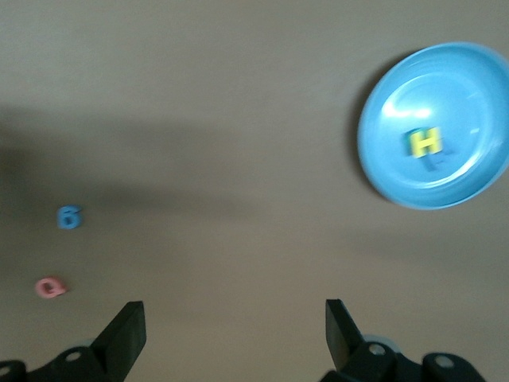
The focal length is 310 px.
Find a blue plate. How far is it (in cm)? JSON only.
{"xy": [433, 129], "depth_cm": 37.7}
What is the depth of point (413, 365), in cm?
10.3
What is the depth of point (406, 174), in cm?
40.0
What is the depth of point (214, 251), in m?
0.43
